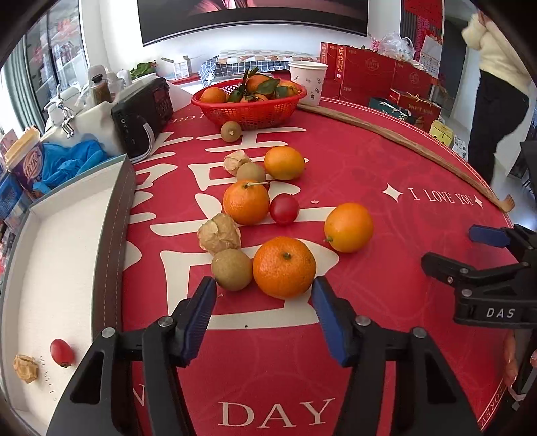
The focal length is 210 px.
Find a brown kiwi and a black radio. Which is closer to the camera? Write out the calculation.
Brown kiwi: pixel (231, 269), depth ≈ 11.6 cm
Black radio: pixel (142, 115), depth ≈ 21.3 cm
Compare the depths: 11.6 < 21.3
Closer to the camera: brown kiwi
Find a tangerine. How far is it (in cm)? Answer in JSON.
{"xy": [285, 266], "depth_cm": 10.7}
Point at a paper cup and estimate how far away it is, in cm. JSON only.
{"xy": [307, 82], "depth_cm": 28.6}
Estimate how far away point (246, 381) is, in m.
0.094
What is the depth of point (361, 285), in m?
0.127
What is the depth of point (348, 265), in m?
0.138
